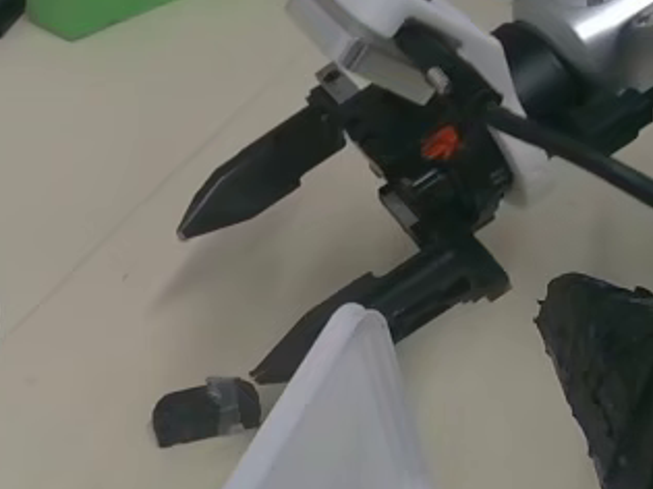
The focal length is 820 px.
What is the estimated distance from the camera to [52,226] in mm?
385

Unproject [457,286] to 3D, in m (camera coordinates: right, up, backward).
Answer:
(0.041, -0.014, -0.273)

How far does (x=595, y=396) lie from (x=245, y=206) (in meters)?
0.237

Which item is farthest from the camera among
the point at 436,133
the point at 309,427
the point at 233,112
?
the point at 233,112

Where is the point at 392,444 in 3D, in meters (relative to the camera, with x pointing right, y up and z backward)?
(0.019, -0.059, -0.245)

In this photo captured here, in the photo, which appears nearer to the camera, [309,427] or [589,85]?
[309,427]

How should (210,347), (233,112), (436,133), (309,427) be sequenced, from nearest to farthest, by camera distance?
(309,427), (436,133), (210,347), (233,112)

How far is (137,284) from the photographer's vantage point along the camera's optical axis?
0.358 m

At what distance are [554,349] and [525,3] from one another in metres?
0.207

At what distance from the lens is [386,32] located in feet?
0.725

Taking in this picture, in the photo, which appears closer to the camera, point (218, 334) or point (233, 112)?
point (218, 334)

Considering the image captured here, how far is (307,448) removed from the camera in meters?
0.193

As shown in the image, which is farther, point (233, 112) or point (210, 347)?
point (233, 112)

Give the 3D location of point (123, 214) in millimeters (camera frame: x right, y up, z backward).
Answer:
(-101, 15, -396)

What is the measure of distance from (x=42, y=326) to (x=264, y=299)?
96mm

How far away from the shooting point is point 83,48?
0.544 metres

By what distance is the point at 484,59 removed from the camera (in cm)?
24.3

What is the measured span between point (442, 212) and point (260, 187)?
77mm

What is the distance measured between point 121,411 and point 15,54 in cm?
32.9

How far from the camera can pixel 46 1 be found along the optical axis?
21.64 inches

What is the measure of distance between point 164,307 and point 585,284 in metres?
0.265

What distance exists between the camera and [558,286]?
0.107 metres

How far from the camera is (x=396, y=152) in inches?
10.84
